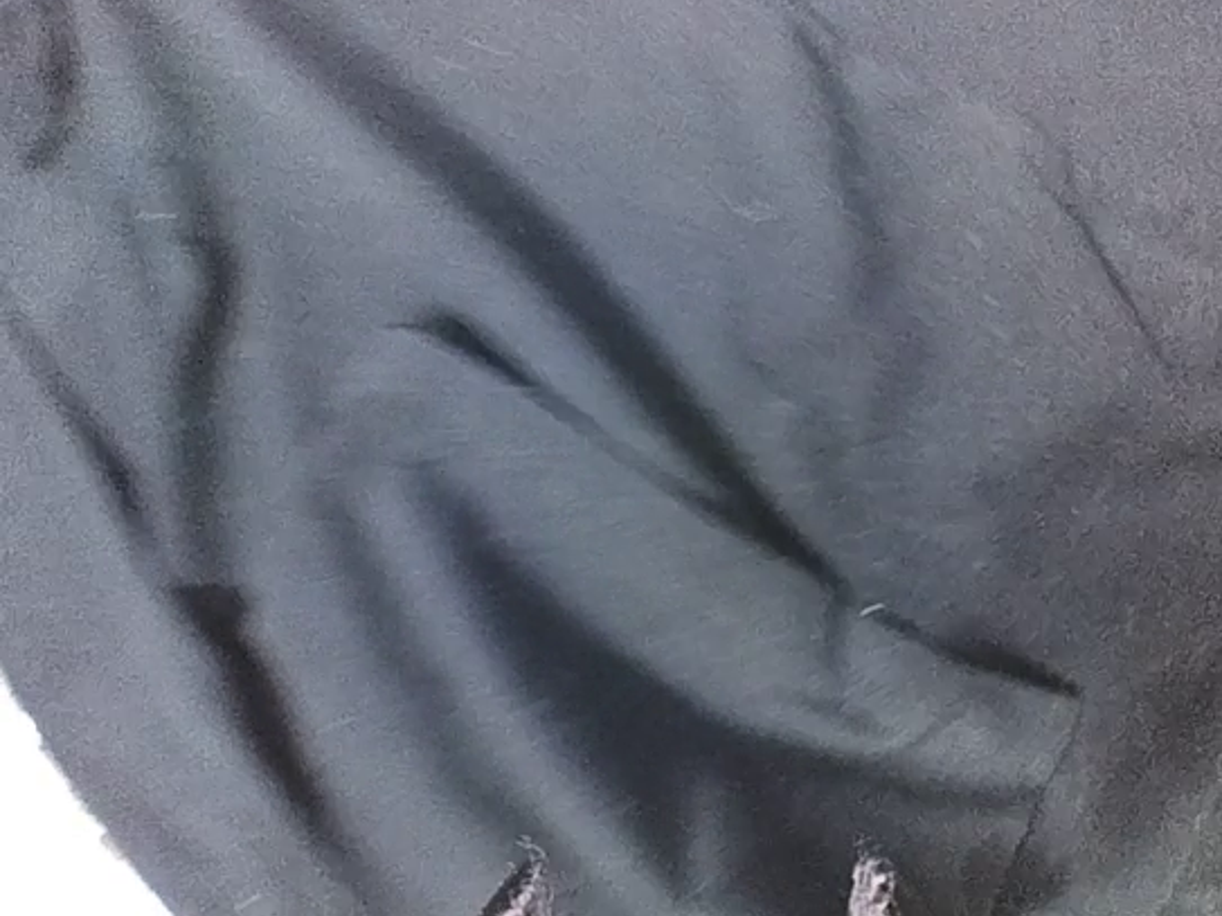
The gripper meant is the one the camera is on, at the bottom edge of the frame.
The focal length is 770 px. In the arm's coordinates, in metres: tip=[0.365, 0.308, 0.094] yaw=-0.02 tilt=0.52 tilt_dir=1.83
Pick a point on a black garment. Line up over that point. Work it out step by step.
Black garment: pixel (698, 428)
Going straight down, the gripper lands at: (758, 746)
Gap right in the image: about -0.012 m
Gap up in the image: about 0.073 m
Image right, in the arm's axes = (cos(yaw), sin(yaw)) = (cos(-0.02), sin(-0.02)) = (1.000, -0.020)
Image up, in the arm's axes = (-sin(yaw), cos(yaw)) = (0.020, 1.000)
Move = gap right * image right + gap up * image up = -0.012 * (1.000, -0.020) + 0.073 * (0.020, 1.000) = (-0.011, 0.073) m
New position = tip + move = (0.365, 0.308) + (-0.011, 0.073) = (0.354, 0.381) m
Length of the move = sqrt((-0.011)^2 + 0.073^2) = 0.074 m
Lined up before moving (within 0.02 m)? 0.074 >= 0.02, so no
